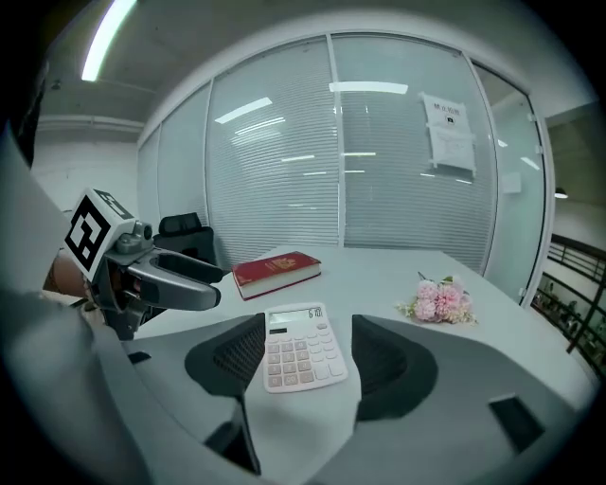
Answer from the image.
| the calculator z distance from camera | 7in. |
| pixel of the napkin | Not in view. |
